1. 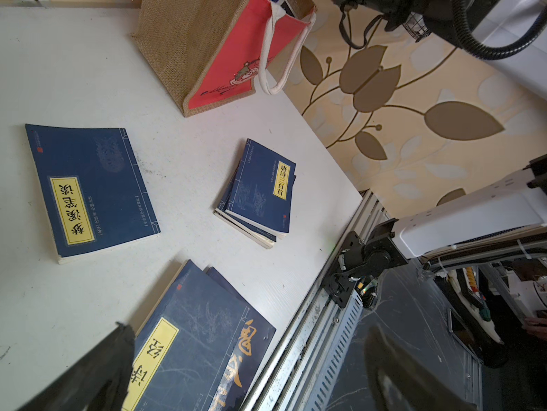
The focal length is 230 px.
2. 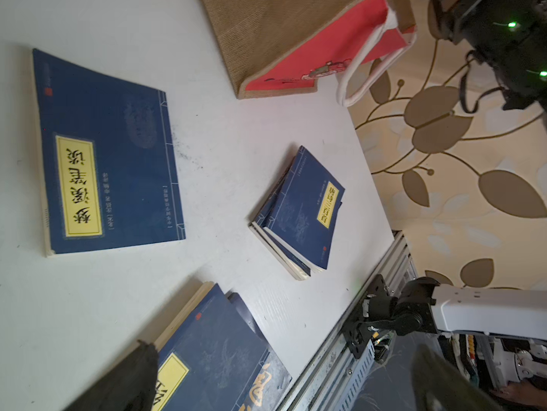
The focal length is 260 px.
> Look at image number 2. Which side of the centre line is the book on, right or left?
left
